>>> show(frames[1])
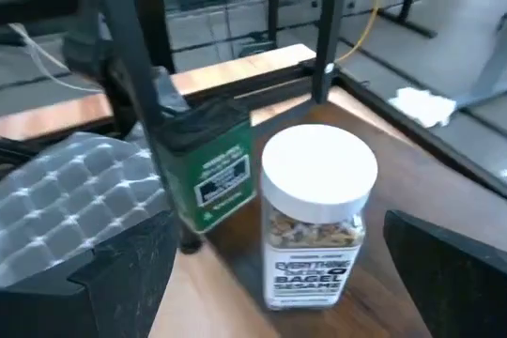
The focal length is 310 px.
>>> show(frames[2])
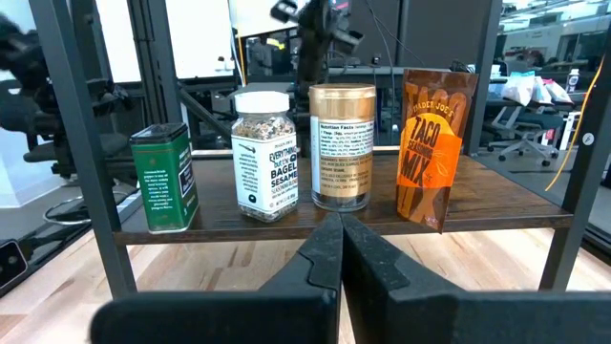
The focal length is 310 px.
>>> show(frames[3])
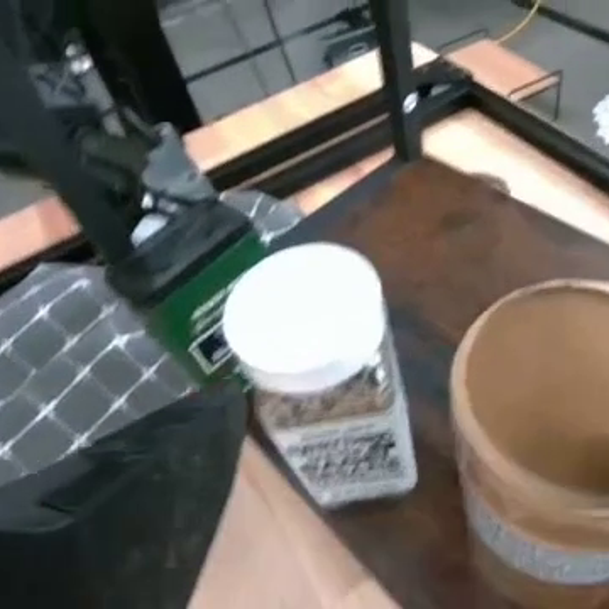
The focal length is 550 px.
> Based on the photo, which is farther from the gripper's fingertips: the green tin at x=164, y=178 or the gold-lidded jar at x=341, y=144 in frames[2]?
The green tin
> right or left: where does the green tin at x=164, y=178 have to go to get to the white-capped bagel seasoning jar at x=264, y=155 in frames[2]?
Right
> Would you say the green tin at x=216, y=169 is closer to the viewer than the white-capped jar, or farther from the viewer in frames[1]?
Farther
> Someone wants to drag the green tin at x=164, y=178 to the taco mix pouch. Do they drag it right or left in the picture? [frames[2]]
Right
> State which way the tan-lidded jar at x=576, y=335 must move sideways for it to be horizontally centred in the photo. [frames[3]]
Left
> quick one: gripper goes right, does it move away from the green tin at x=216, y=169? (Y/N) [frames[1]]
Y
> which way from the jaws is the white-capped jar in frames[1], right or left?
Right
